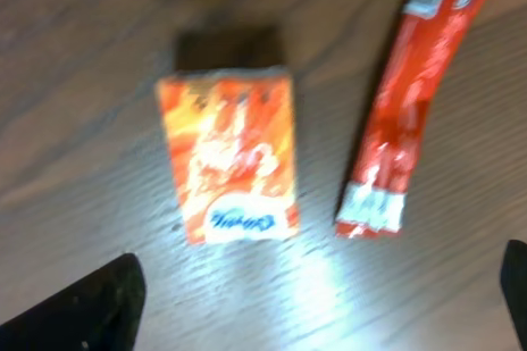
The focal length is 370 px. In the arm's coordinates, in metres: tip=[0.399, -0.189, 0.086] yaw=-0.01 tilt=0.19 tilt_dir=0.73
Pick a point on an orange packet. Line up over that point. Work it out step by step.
Orange packet: pixel (228, 158)
Going straight down, the gripper lands at: (293, 186)
Offset right in the image ≈ -0.026 m
Offset up in the image ≈ 0.013 m
Image right, in the arm's axes = (cos(yaw), sin(yaw)) = (cos(-0.01), sin(-0.01)) = (1.000, -0.010)
Image up, in the arm's axes = (-sin(yaw), cos(yaw)) = (0.010, 1.000)
Move = offset right × image right + offset up × image up = -0.026 × (1.000, -0.010) + 0.013 × (0.010, 1.000) = (-0.026, 0.013) m
New position = tip + move = (0.399, -0.189) + (-0.026, 0.013) = (0.373, -0.176) m
Distance to move = √((-0.026)² + 0.013²) = 0.029 m
Lined up already (within 0.02 m)? 0.029 ≥ 0.02, so no
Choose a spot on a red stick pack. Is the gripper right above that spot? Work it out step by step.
Red stick pack: pixel (424, 77)
Going straight down, the gripper lands at: (293, 186)
Offset right in the image ≈ 0.062 m
Offset up in the image ≈ 0.042 m
Image right, in the arm's axes = (cos(yaw), sin(yaw)) = (cos(-0.01), sin(-0.01)) = (1.000, -0.010)
Image up, in the arm's axes = (-sin(yaw), cos(yaw)) = (0.010, 1.000)
Move = offset right × image right + offset up × image up = 0.062 × (1.000, -0.010) + 0.042 × (0.010, 1.000) = (0.062, 0.041) m
New position = tip + move = (0.399, -0.189) + (0.062, 0.041) = (0.461, -0.148) m
Distance to move = √(0.062² + 0.041²) = 0.074 m
Lined up (within 0.02 m)? 0.074 ≥ 0.02, so no
